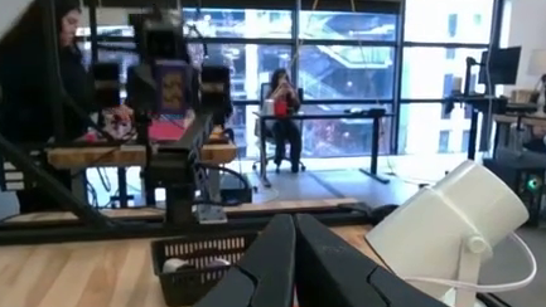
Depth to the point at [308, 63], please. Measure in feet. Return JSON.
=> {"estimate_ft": 15.4}
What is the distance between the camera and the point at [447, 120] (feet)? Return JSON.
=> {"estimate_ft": 16.5}
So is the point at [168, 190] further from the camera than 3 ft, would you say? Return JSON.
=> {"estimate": false}
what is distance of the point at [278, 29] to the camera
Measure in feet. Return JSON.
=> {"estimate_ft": 15.1}
